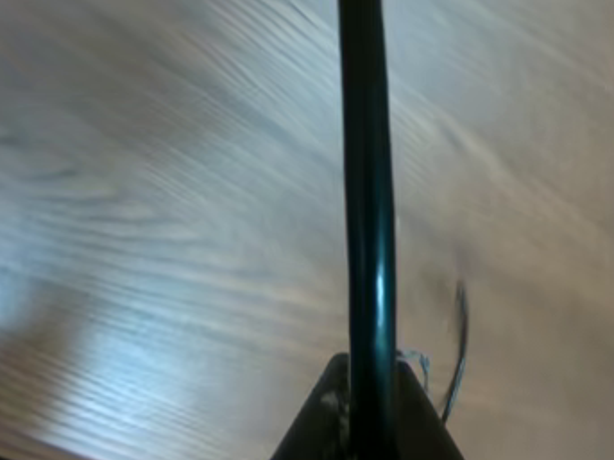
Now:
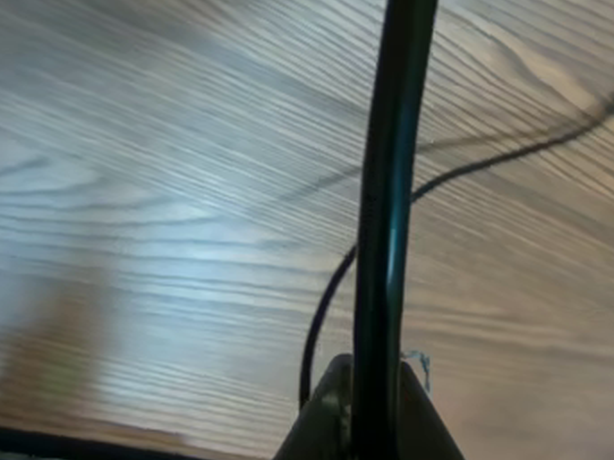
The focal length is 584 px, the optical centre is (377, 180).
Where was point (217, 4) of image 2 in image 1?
[235, 65]
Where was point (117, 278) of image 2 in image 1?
[108, 289]
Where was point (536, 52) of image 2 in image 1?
[467, 131]
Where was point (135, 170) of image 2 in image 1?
[146, 190]
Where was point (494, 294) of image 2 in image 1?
[433, 344]
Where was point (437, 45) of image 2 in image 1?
[394, 116]
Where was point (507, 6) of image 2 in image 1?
[446, 93]
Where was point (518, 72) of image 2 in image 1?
[453, 144]
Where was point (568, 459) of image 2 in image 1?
out of view
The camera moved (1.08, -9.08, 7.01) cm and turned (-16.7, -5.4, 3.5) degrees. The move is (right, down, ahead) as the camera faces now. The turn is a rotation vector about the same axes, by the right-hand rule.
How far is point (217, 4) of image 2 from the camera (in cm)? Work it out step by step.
Match in image 1: (235, 65)
Lens distortion: small
Corrected for the turn = (235, 65) rotated by (16.7, 5.4, -3.5) degrees = (268, -115)
Parallax in y = -115 - 4 = -119 px
Pixels from centre = -115 - 180 = -295 px
Depth = (focal length · move down - pixels from centre · move ahead) / parallax = (584 · (-9.08) - (-295) · 7.01) / (-119) = (-5302.72 - (-2067.95)) / (-119) = -3234.77 / (-119) = 27.2 cm
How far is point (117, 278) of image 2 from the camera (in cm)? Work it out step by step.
Match in image 1: (108, 289)
Lens distortion: small
Corrected for the turn = (108, 289) rotated by (16.7, 5.4, -3.5) degrees = (177, 130)
Parallax in y = 130 - 278 = -148 px
Pixels from centre = 130 - 180 = -50 px
Depth = (focal length · move down - pixels from centre · move ahead) / parallax = (584 · (-9.08) - (-50) · 7.01) / (-148) = (-5302.72 - (-350.5)) / (-148) = -4952.22 / (-148) = 33.5 cm
